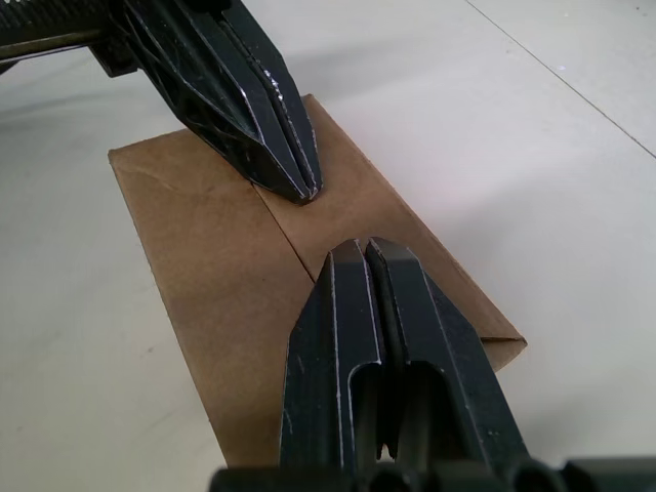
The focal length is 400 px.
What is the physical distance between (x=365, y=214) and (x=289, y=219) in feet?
0.071

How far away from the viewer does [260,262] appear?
0.106m

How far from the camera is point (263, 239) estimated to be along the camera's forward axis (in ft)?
0.361

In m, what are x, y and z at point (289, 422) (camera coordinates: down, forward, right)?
(0.025, 0.056, -0.006)

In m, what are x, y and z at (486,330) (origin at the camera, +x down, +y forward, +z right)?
(0.020, 0.092, 0.036)

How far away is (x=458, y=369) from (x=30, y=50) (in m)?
0.130

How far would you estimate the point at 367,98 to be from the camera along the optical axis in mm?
231

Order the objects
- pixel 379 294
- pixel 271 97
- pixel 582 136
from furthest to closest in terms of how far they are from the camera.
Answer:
pixel 582 136 > pixel 271 97 > pixel 379 294

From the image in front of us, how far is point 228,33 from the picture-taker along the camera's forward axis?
106 mm

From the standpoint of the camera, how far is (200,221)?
11.2cm

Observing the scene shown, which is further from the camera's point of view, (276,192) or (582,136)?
(582,136)

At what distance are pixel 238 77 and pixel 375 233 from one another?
54 millimetres

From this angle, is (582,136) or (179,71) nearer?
(179,71)

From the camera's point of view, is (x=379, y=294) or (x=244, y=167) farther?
(x=244, y=167)

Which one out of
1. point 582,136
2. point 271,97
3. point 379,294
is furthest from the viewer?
point 582,136

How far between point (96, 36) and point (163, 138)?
0.033 metres

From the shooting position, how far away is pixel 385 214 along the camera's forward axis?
11.6 centimetres

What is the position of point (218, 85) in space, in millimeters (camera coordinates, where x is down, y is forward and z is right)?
(-40, 102, -28)

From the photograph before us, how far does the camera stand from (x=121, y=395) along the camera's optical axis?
13.2 centimetres

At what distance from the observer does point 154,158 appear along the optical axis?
121mm

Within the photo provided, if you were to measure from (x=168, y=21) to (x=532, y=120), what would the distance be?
20.7 cm

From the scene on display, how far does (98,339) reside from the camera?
14.3 cm

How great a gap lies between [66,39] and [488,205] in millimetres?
174
